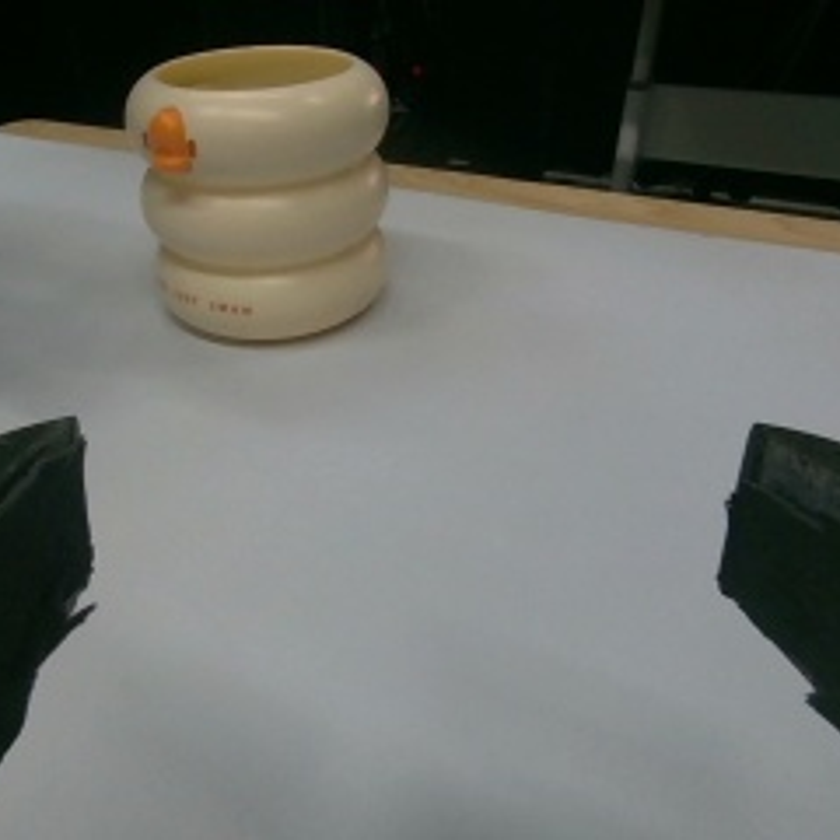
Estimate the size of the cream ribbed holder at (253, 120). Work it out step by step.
Physical span ~ 9.6 cm
Edge pixels: (141, 192), (386, 192)
Span in pixels = 386 - 141 = 245 px
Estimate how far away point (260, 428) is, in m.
0.269
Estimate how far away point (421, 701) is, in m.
0.180
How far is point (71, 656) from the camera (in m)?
0.195
